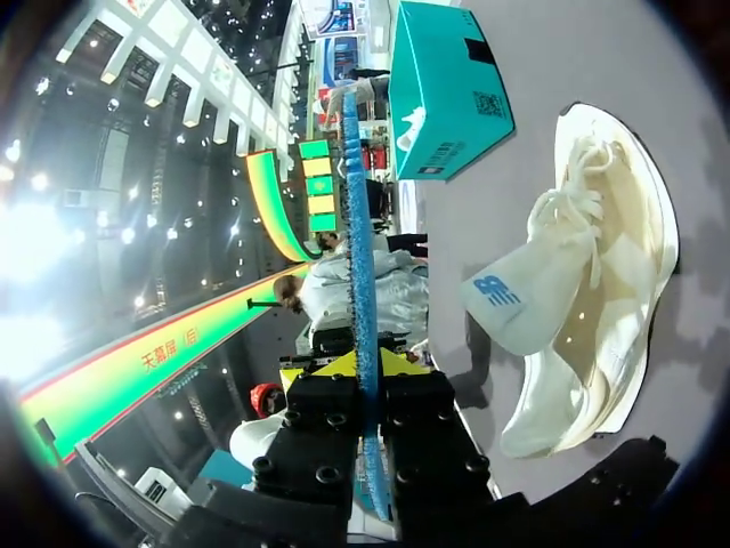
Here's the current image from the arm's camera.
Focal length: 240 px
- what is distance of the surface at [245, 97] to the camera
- Roughly 221.0 inches from the viewpoint.
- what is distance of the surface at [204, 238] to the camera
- Roughly 203.0 inches from the viewpoint.
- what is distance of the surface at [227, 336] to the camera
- Roughly 230.1 inches from the viewpoint.
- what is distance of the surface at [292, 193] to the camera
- Roughly 288.3 inches from the viewpoint.
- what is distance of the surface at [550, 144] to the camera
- Roughly 7.8 inches from the viewpoint.
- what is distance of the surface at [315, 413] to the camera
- Roughly 2.6 inches from the viewpoint.
